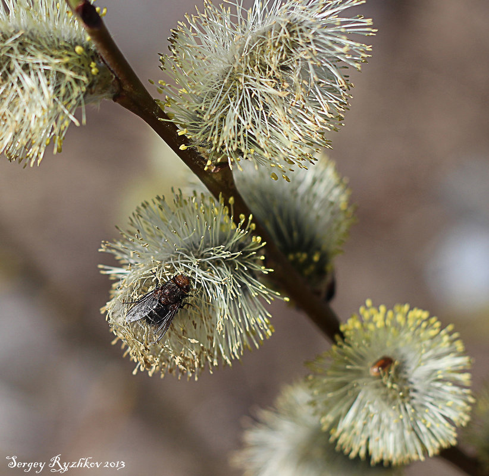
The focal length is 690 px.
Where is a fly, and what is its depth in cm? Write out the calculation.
Position in the image: (161, 305)
Edge pixels: (126, 321), (190, 278)
Size in the image = √((190 − 126)² + (321 − 278)²) = 77 px
Physical size ≈ 1.1 cm
Depth = focal length × physical size ÷ size in the image = 690 × 1.1 ÷ 77 = 9.9 cm
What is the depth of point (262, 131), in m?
0.089
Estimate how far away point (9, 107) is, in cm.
8.3
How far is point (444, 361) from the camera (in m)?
0.110
